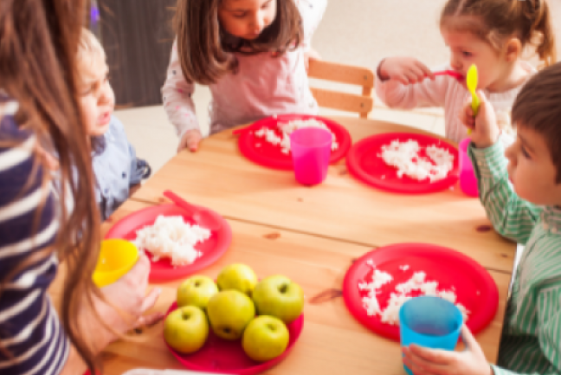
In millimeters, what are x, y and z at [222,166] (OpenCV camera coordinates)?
(-147, -53, 1484)

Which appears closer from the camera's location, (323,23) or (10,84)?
(10,84)

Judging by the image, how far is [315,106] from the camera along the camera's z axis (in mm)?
2062

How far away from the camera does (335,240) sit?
3.93ft

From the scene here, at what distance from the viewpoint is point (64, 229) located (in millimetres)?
648

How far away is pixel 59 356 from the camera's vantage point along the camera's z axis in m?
0.72

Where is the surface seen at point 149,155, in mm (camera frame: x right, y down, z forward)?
(-673, -166, 3049)

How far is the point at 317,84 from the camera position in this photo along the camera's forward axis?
3.65 meters

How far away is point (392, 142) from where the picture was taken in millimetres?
1539

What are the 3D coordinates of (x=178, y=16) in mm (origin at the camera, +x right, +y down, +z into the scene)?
(-287, -486, 1654)

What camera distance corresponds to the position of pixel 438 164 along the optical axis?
4.70ft

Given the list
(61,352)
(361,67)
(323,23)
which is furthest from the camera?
(323,23)

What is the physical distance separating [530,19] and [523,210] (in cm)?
63

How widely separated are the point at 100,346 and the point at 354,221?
58 centimetres

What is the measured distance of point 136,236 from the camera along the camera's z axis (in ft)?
4.08

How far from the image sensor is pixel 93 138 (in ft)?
4.72

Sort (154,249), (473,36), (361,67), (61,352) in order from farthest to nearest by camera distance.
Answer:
(361,67) > (473,36) > (154,249) > (61,352)

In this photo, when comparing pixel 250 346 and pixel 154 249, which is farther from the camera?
pixel 154 249

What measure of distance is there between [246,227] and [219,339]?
325 millimetres

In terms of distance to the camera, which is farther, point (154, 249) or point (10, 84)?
point (154, 249)

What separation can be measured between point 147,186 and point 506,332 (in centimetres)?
86

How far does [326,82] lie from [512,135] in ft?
7.24

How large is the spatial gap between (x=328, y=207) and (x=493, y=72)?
658mm
